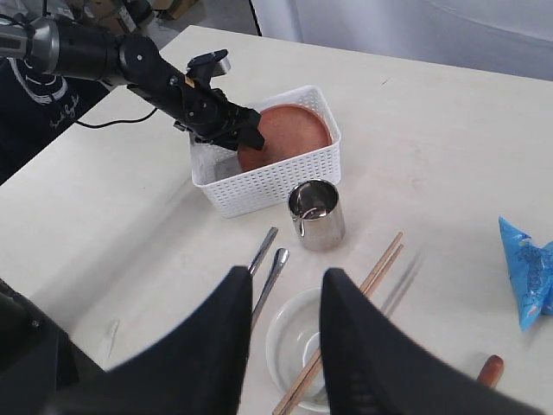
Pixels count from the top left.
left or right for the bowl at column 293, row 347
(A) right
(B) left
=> (A)
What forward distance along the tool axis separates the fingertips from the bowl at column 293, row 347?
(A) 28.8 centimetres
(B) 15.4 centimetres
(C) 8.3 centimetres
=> (A)
